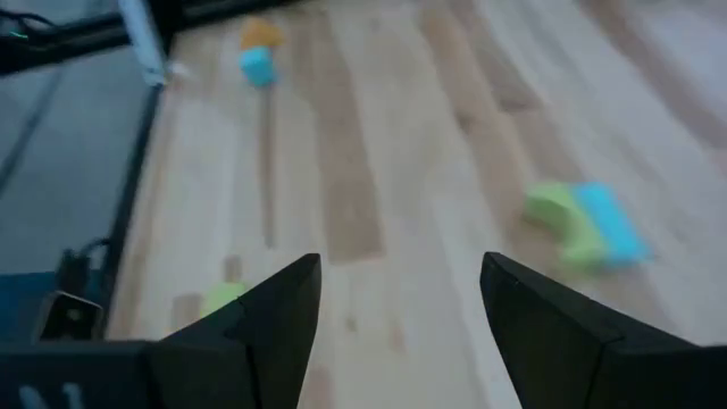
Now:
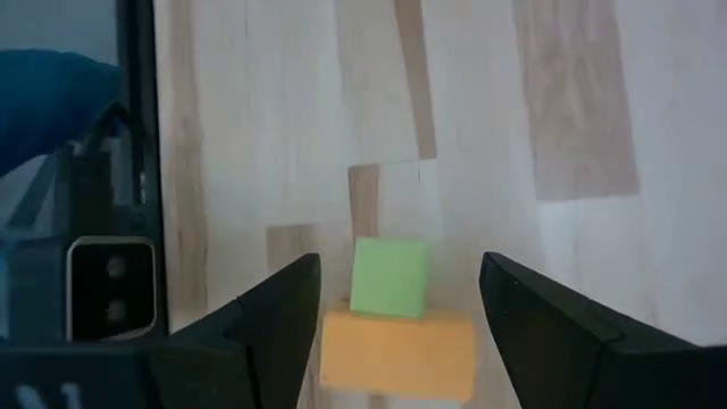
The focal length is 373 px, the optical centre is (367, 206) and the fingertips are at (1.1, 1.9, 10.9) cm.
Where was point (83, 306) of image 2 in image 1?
[48, 329]
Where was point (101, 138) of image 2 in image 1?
[89, 250]
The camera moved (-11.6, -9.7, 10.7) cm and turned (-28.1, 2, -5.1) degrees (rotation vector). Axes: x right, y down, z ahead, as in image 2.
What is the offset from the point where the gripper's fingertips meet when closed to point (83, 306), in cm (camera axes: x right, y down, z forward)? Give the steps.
Match in image 1: (48, 329)
Lens distortion: small
With the camera's turn undone = (48, 329) rotated by (28.1, -2, 5.1) degrees = (30, 112)
Disparity in y = 112 - 306 = -194 px
Pixels from centre = 112 - 206 = -94 px
Depth = (focal length × move down - pixels from centre × move ahead) / disparity = (373 × (-9.7) - (-94) × 10.7) / (-194) = (-3618.1 - (-1005.8)) / (-194) = -2612.3 / (-194) = 13.5 cm
Right of the camera = (x - centre x) × depth / focal length = (83 - 367) × 13.5 / 373 = -10.3 cm
Down from the camera = (y - centre y) × depth / focal length = (306 - 206) × 13.5 / 373 = 3.6 cm
Offset = (right, down, depth) - fingertips = (-10.3, 3.6, 13.5) - (1.1, 1.9, 10.9) = (-11.4, 1.7, 2.6) cm
Is that point where the fingertips would close? no
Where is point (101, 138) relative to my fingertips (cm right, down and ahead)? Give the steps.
Match in image 1: (89, 250)
Lens distortion: small
With the camera's turn undone = (89, 250) rotated by (28.1, -2, 5.1) degrees = (48, 29)
Disparity in y = 29 - 138 = -109 px
Pixels from centre = 29 - 206 = -177 px
Depth = (focal length × move down - pixels from centre × move ahead) / disparity = (373 × (-9.7) - (-177) × 10.7) / (-109) = (-3618.1 - (-1893.9)) / (-109) = -1724.2 / (-109) = 15.8 cm
Right of the camera ≈ -11.4 cm
Down from the camera ≈ -3.0 cm
Offset = (right, down, depth) - fingertips = (-11.4, -3.0, 15.8) - (1.1, 1.9, 10.9) = (-12.5, -4.9, 4.9) cm
Is that point where the fingertips would close? no
